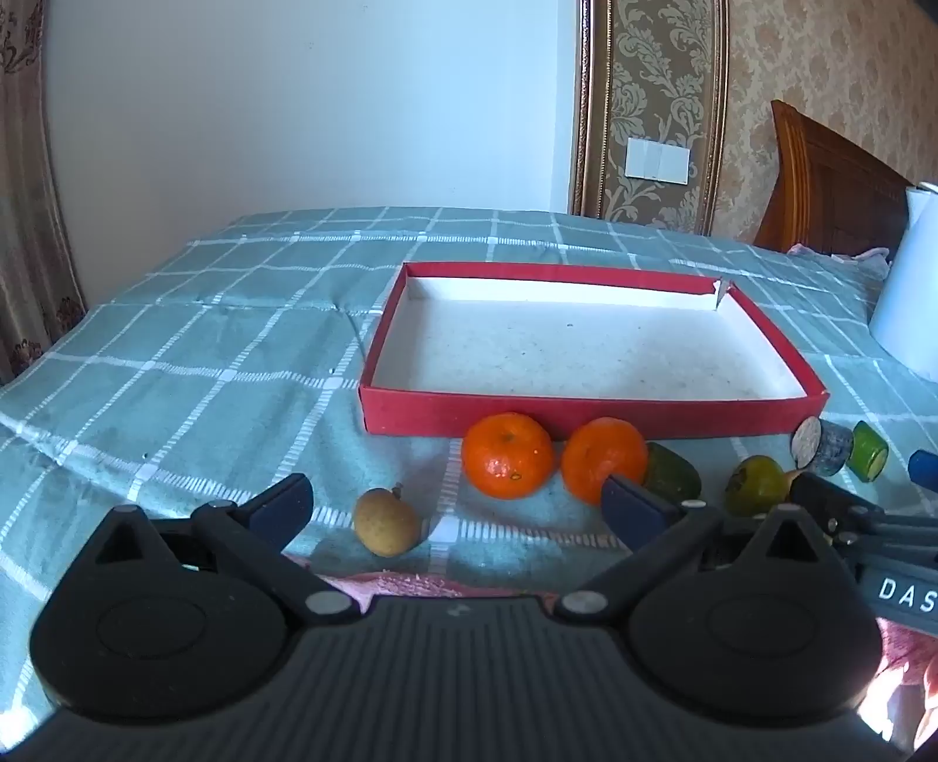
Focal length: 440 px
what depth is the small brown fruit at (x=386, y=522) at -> about 16.9 cm
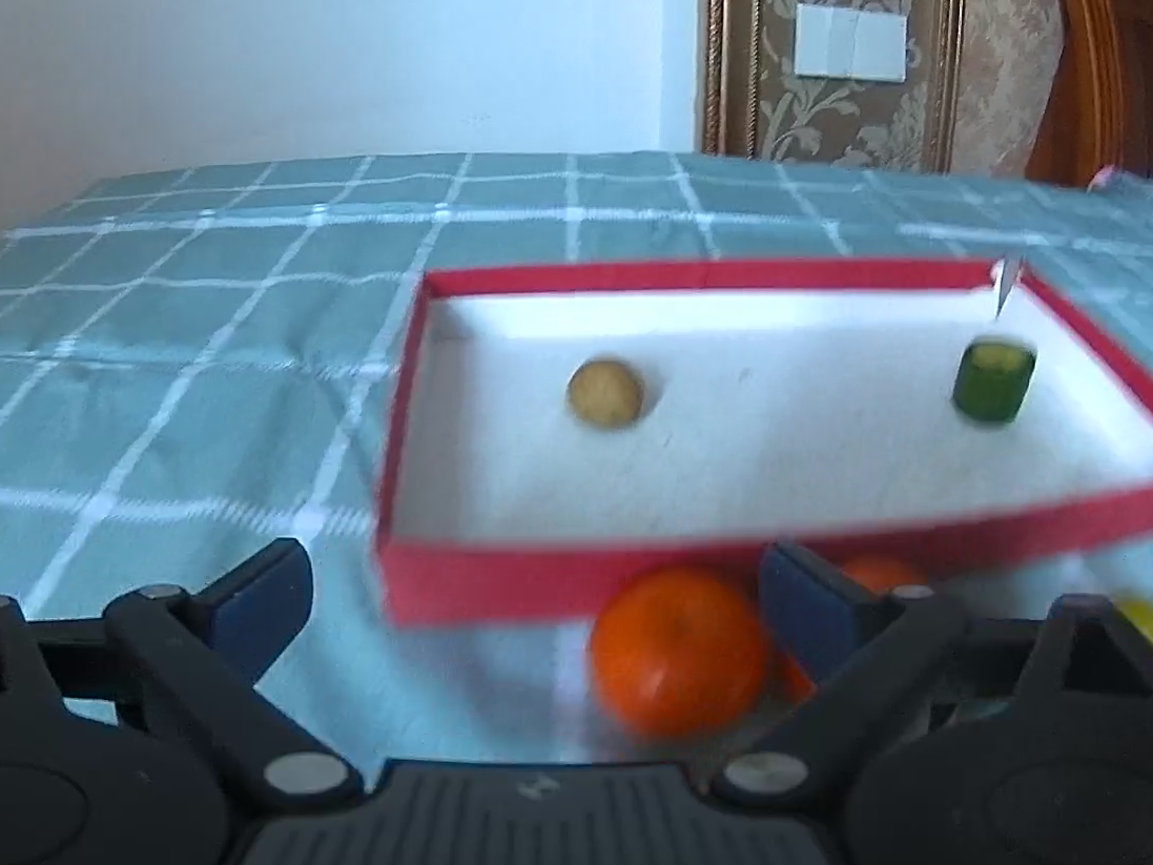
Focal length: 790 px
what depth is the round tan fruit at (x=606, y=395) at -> about 28.5 cm
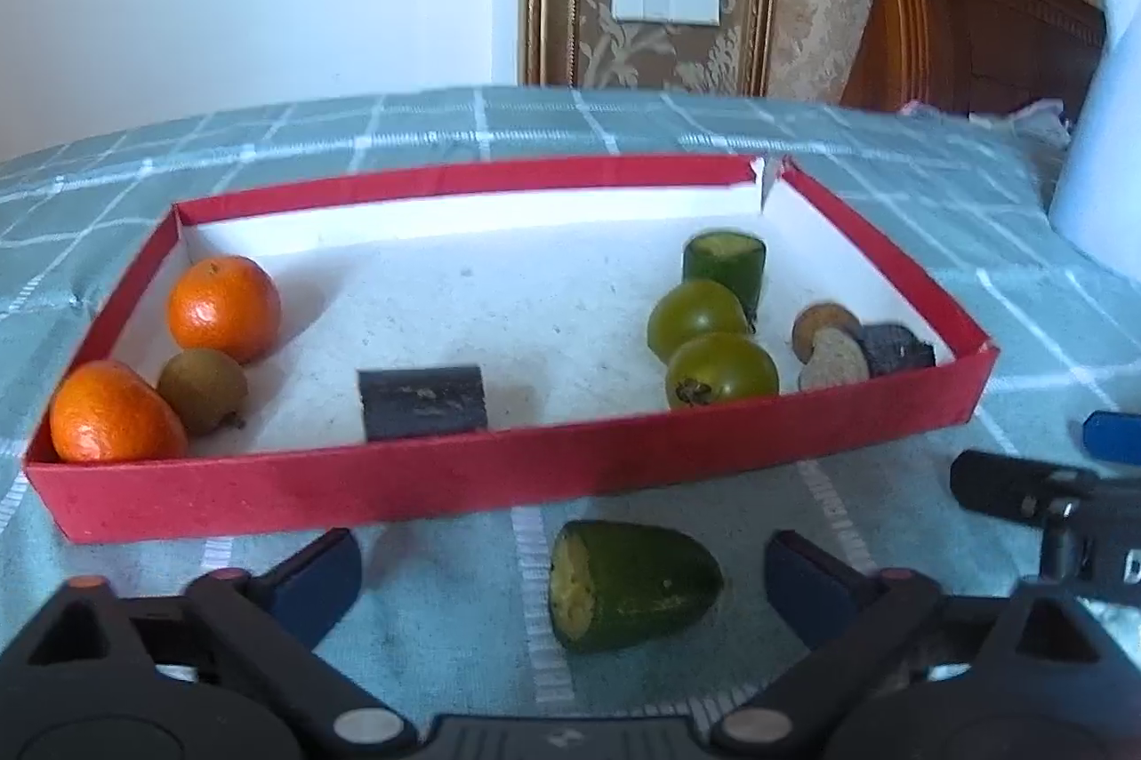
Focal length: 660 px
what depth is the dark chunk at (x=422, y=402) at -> about 16.4 cm
